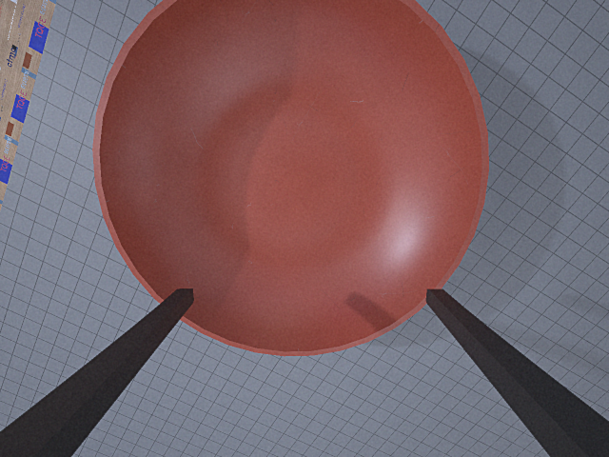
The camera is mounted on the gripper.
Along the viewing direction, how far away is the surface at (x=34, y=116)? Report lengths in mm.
approximately 159 mm
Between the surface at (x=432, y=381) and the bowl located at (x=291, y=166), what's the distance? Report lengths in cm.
approximately 18 cm
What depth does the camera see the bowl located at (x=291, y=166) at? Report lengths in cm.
approximately 16 cm
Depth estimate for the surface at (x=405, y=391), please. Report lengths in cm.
approximately 21 cm
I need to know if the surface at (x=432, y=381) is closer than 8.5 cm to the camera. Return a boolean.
false
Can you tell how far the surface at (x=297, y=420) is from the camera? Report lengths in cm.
approximately 22 cm
